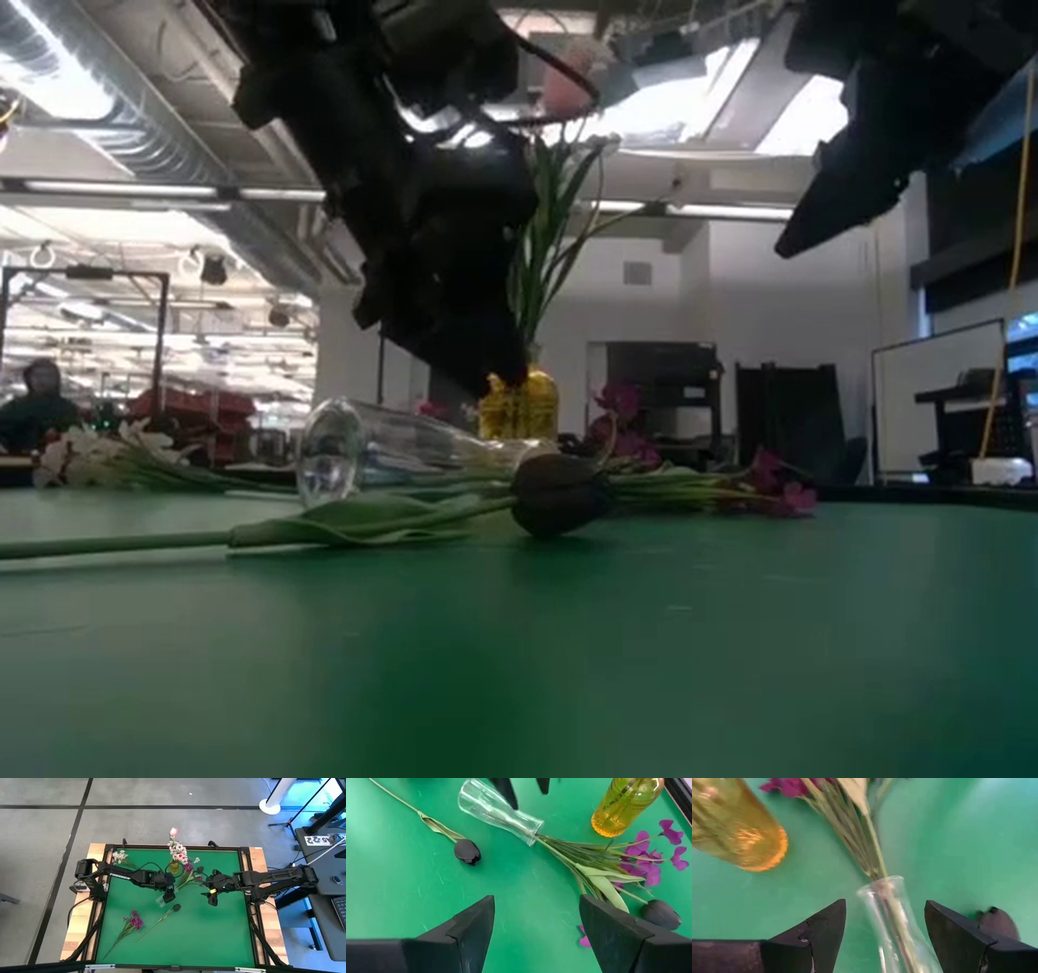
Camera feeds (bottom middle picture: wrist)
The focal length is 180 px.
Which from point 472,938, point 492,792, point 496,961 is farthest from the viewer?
point 492,792

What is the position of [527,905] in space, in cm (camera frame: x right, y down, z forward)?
(1.3, 4.8, 27.0)

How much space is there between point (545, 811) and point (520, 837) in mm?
80

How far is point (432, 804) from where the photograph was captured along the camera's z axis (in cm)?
34.4

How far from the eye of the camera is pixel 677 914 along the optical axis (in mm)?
235

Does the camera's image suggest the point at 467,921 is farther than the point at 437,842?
No

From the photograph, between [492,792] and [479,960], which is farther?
[492,792]

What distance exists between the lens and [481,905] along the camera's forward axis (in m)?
0.09

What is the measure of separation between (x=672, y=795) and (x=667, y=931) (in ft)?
1.43

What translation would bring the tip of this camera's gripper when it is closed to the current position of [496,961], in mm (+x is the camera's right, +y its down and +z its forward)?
(-40, 102, 131)

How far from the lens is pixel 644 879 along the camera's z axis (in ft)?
0.89

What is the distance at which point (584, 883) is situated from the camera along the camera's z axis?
0.28 meters

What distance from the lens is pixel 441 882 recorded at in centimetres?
28.3

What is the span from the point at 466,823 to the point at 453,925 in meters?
0.29

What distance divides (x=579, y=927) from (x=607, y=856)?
0.405 ft

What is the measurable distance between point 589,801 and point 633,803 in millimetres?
118

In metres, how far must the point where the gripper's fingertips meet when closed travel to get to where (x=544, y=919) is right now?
0.16

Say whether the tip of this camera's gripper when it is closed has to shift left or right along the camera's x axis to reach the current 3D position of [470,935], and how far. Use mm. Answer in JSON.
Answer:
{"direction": "left", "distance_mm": 29}

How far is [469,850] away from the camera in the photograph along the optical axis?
0.884 feet

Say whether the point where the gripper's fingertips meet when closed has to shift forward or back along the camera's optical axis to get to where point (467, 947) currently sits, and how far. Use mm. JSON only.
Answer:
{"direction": "back", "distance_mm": 44}

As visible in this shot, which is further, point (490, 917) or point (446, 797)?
point (446, 797)

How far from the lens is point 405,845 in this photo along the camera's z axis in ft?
1.01

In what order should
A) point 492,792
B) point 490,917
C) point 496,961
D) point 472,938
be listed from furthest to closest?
point 492,792, point 496,961, point 490,917, point 472,938

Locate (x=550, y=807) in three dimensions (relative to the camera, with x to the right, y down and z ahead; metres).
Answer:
(0.062, -0.130, 0.344)

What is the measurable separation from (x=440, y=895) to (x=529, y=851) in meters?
0.16

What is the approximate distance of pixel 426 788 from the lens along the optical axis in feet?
1.18

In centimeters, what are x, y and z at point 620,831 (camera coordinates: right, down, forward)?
(17.9, -7.4, 30.3)
